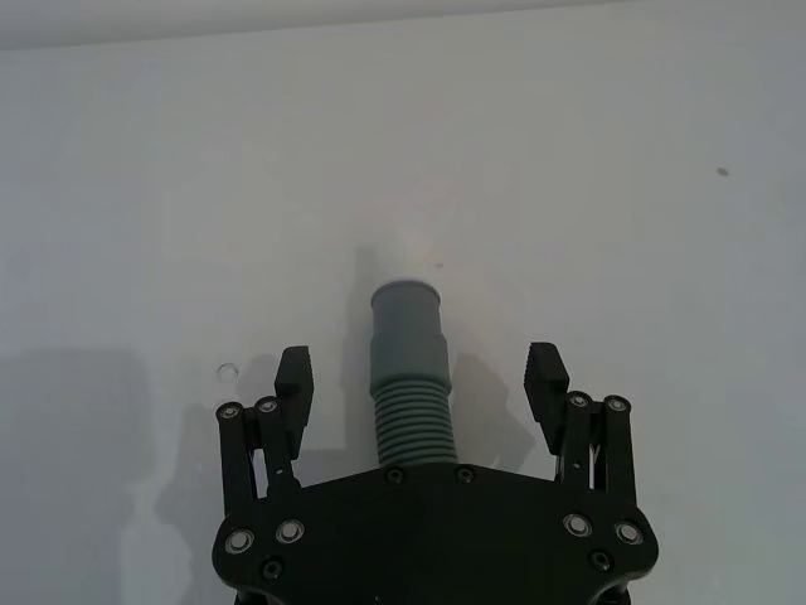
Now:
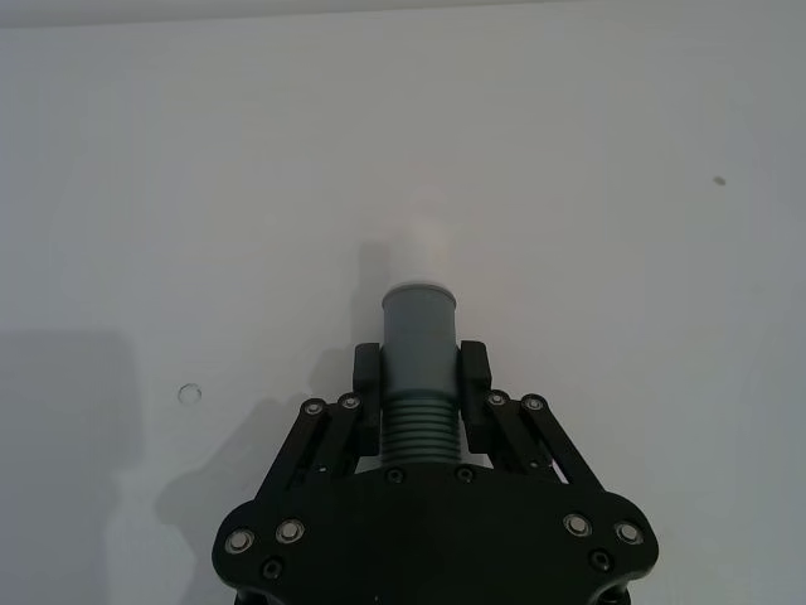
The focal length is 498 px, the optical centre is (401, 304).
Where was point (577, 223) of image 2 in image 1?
[578, 219]
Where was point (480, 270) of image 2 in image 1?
[488, 263]
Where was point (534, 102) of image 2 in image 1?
[537, 109]
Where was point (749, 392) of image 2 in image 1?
[743, 372]
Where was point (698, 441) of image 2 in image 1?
[694, 416]
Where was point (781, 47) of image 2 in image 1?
[775, 51]
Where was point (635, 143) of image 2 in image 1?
[633, 144]
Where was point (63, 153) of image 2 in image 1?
[107, 164]
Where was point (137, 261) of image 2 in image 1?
[176, 259]
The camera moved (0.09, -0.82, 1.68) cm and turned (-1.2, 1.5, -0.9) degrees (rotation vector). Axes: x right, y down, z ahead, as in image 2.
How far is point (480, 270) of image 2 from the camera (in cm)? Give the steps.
In image 1: (488, 263)
Lens distortion: small
Corrected for the turn = (488, 263) rotated by (1.2, -1.5, 0.9) degrees = (475, 254)
Shift in y = 254 - 270 = -16 px
Pixels from centre = 254 - 304 = -50 px
Depth = (focal length × move down - pixels from centre × move ahead) / shift = (498 × (-0.82) - (-50) × 1.68) / (-16) = (-408.36 - (-84)) / (-16) = -324.36 / (-16) = 20.3 cm
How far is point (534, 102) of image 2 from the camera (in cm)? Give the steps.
In image 1: (537, 109)
Lens distortion: small
Corrected for the turn = (537, 109) rotated by (1.2, -1.5, 0.9) degrees = (527, 100)
Shift in x = 527 - 534 = -7 px, too small to triangulate
Depth by eye ≈ 25.1 cm
